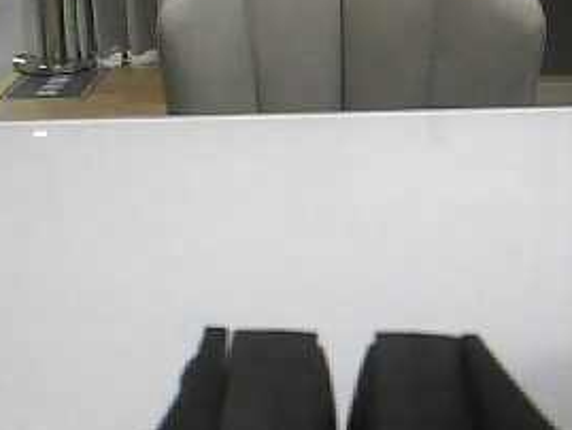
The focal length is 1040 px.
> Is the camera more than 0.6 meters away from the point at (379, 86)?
Yes
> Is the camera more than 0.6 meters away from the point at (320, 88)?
Yes
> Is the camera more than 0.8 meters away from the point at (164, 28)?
Yes
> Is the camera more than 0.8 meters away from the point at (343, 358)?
No
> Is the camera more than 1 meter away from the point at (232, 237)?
No
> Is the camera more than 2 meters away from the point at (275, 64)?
No
